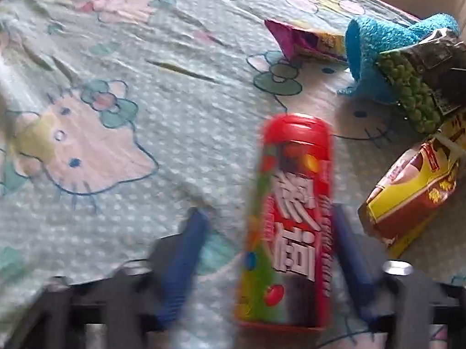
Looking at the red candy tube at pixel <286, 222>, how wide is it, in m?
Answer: 0.031 m
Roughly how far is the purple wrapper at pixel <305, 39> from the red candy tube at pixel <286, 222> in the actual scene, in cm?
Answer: 12.6 cm
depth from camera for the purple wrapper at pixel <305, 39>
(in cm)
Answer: 17.4 cm
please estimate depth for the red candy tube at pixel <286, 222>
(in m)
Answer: 0.097 m
